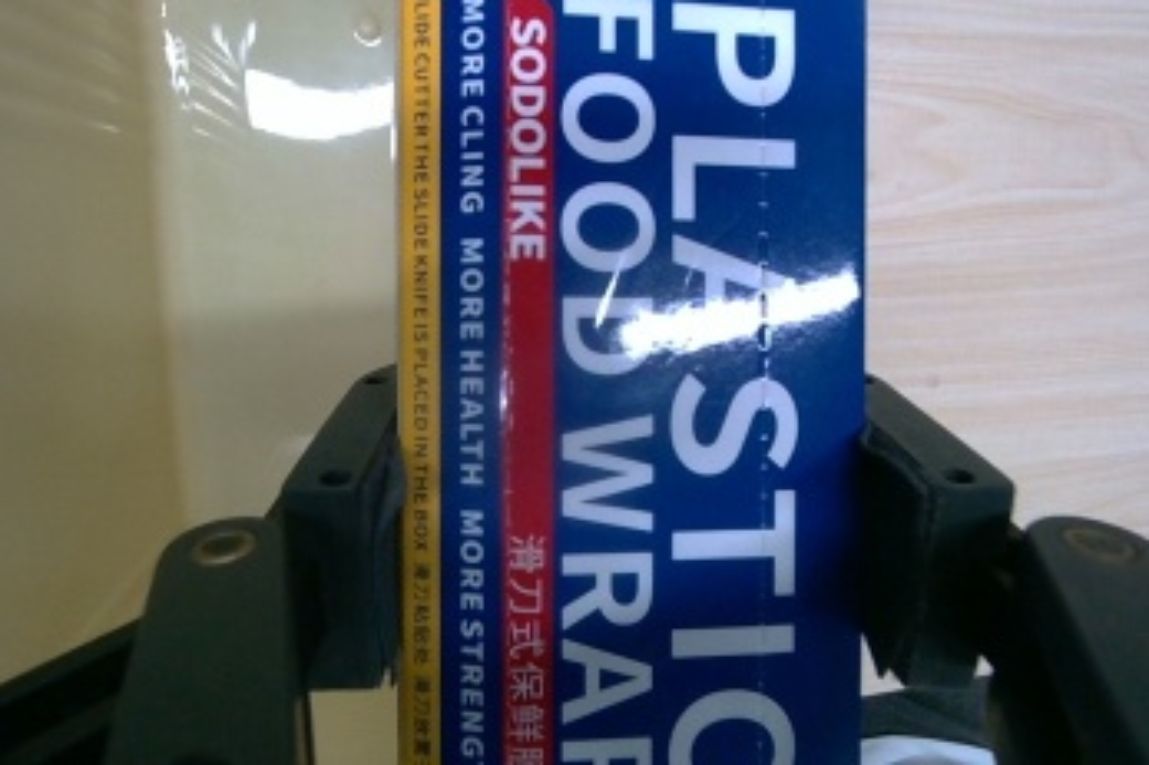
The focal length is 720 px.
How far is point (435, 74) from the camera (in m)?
0.079
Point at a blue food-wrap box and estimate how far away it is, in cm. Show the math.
Position in the image: (634, 104)
Endpoints: (402, 367), (862, 367)
Size in the image = 862 - 402 = 460 px
Real size: about 5.3 cm
Distance from the camera = focal length * real size / size in the image = 720 * 5.3 / 460 = 8.3 cm
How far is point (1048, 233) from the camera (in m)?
0.307
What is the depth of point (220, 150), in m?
0.236
